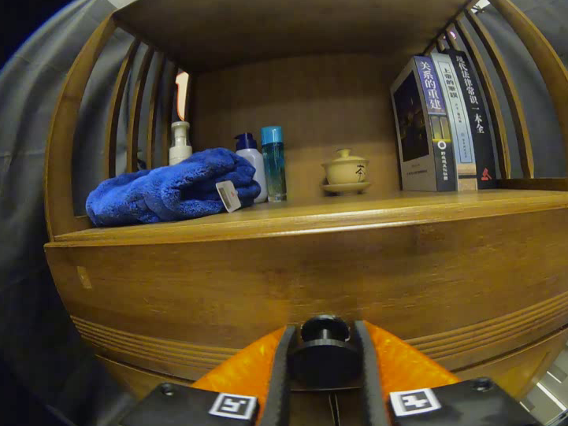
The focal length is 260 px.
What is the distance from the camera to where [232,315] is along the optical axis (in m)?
0.155

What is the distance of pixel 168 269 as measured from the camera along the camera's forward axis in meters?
0.161

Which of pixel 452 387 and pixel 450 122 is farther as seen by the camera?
pixel 450 122

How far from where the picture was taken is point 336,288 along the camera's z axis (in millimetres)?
146

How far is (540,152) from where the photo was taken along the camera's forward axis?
0.629 feet

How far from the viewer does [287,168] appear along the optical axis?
52.8 centimetres

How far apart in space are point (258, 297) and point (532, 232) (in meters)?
0.203

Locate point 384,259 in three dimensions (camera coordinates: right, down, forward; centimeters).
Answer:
(5.8, 3.1, 14.1)

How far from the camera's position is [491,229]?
128mm

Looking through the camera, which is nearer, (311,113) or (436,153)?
(436,153)

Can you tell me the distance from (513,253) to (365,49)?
57.0 cm

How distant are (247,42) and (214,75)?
0.141 m

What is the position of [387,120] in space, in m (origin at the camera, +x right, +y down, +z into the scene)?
(0.211, -0.231, 0.482)

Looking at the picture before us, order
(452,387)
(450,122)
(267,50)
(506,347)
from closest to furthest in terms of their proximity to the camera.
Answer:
(452,387) < (506,347) < (450,122) < (267,50)

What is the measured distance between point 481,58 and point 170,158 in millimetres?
569

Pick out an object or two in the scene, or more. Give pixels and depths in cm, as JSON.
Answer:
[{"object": "round black drawer knob", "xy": [325, 342], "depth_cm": 10.6}]

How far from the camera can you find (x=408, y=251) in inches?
5.45

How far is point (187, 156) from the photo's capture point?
1.479ft
